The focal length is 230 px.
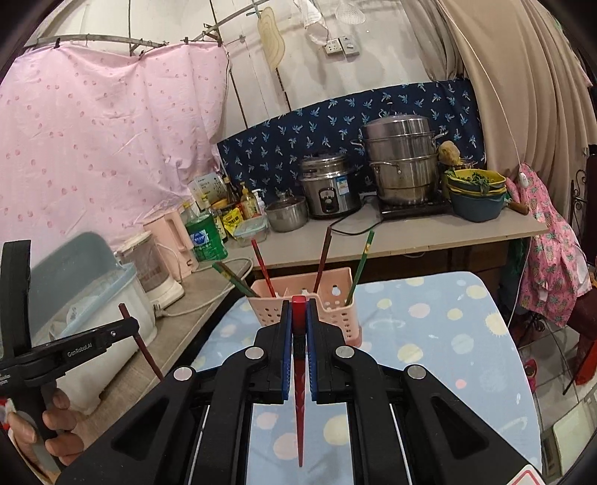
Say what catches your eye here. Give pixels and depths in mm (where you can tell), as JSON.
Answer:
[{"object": "blue spotted cloth", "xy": [428, 328], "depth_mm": 383}, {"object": "steel steamer pot", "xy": [401, 160], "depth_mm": 692}, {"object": "brighter red chopstick", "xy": [298, 373]}, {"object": "rice cooker", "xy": [328, 190], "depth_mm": 915}]

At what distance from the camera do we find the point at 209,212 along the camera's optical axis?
104.5 cm

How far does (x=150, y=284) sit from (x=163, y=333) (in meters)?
0.21

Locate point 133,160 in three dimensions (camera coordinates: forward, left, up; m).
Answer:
(0.695, 0.666, 0.360)

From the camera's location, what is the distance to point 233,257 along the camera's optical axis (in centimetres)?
89.5

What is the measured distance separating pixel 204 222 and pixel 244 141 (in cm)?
62.7

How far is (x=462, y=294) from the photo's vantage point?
1.384 feet

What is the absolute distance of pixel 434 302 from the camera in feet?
1.44

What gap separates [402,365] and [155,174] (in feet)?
3.53

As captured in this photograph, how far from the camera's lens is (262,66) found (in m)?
1.03

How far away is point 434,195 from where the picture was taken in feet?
2.51

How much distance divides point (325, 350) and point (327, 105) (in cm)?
118.1

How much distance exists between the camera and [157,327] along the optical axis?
528mm

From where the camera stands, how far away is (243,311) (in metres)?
0.62

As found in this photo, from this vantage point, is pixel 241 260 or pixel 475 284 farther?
pixel 241 260

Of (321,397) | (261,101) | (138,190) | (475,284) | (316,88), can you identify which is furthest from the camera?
(261,101)

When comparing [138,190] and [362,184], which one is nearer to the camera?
[138,190]

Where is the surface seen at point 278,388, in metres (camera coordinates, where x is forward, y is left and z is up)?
(0.061, 0.006, -0.042)
